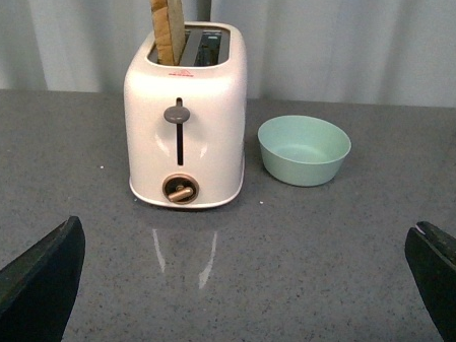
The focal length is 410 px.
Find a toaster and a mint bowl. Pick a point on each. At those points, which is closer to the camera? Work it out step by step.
Toaster: at (184, 108), depth ≈ 37.6 cm
Mint bowl: at (304, 148), depth ≈ 58.4 cm
Compare the depths: 37.6 < 58.4
Answer: toaster
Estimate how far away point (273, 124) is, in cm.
57.6
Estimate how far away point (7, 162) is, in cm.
55.1
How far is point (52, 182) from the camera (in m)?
0.514
